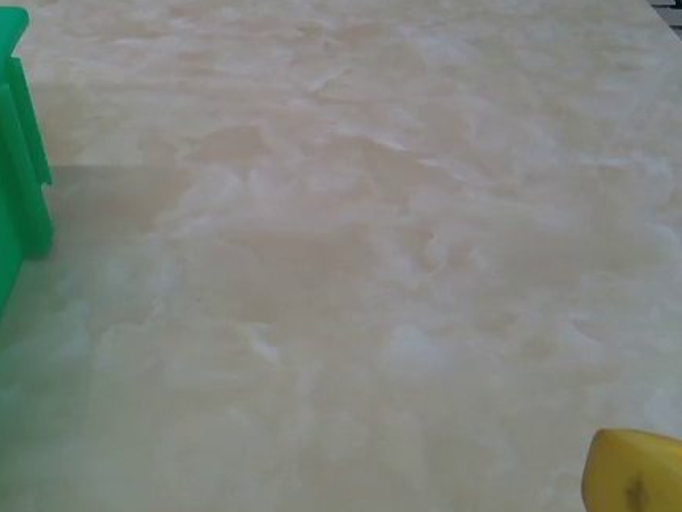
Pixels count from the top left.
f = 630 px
Operator: I need to know: is the spot at pixel <272, 126> over 10 centimetres from the camera? Return a boolean.
Robot: True
Operator: I need to know: is the spot at pixel <13, 83> over 10 centimetres from the camera? Return a boolean.
Robot: True
Operator: I need to know: is the spot at pixel <61, 482> over 7.2 centimetres from the camera? Return a boolean.
Robot: True
